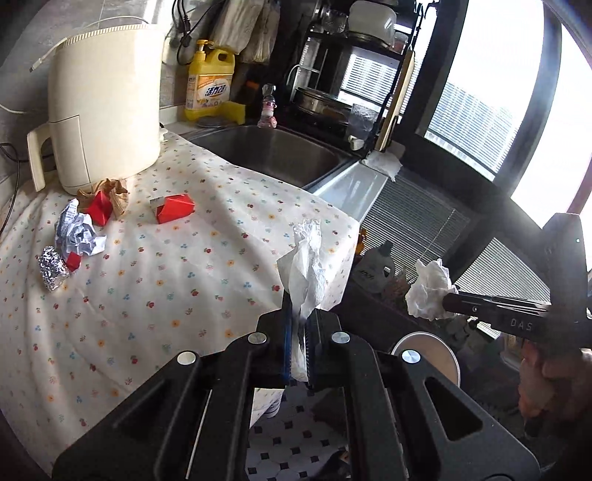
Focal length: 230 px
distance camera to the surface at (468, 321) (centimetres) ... 77.9
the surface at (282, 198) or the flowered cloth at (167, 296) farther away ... surface at (282, 198)
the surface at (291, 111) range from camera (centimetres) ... 60.7
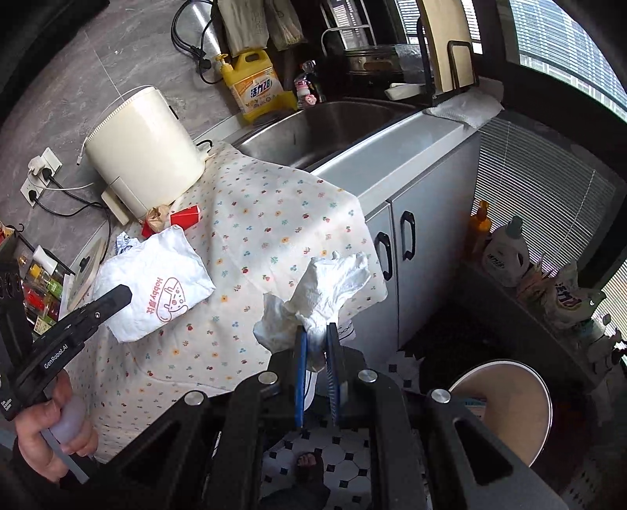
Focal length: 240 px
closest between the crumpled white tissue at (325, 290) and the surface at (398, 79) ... crumpled white tissue at (325, 290)
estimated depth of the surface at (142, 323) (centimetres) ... 18.0
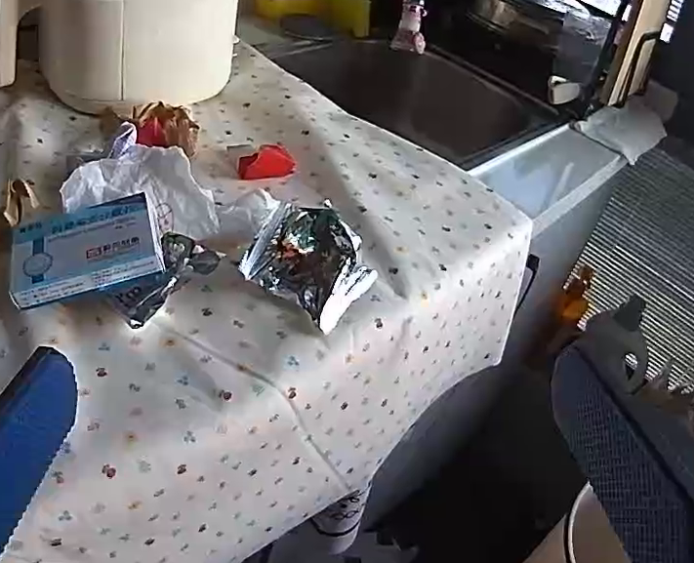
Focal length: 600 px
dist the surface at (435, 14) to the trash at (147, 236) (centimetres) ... 70.0
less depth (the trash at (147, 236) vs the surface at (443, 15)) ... trash at (147, 236)
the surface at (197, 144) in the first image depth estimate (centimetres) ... 48.8
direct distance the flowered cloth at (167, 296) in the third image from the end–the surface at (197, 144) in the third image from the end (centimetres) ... 43.2
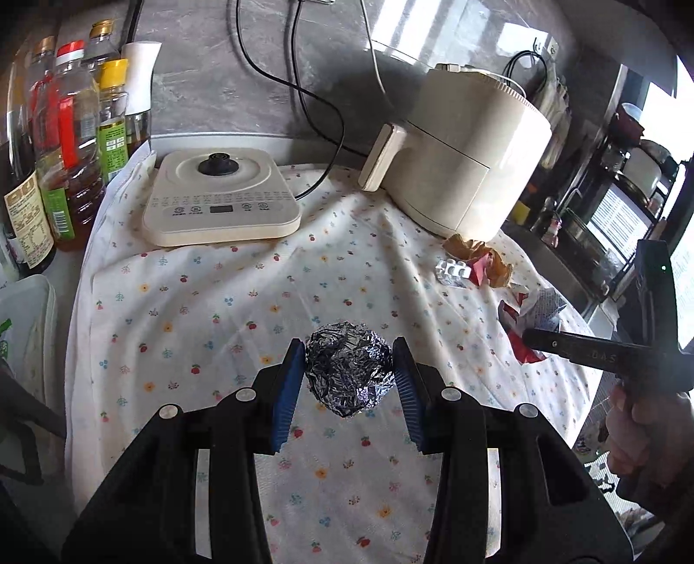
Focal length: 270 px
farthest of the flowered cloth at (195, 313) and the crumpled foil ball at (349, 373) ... flowered cloth
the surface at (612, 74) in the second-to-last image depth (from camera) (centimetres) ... 72.4
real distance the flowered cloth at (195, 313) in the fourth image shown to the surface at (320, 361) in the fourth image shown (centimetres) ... 12.7
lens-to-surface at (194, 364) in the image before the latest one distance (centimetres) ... 37.9
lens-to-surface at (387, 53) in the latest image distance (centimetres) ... 34.6
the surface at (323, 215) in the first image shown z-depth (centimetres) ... 32.7
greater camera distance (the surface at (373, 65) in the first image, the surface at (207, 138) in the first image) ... surface at (373, 65) in the first image
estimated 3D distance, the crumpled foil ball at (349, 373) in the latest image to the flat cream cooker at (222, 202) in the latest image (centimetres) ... 23.1
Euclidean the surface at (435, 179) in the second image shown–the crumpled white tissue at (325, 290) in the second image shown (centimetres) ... 35.3
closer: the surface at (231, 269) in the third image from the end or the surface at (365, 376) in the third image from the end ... surface at (365, 376) in the third image from the end
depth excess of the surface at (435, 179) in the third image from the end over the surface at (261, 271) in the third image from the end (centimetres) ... 11.4
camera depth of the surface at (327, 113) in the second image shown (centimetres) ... 53.5
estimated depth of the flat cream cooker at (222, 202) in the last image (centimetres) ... 25.2
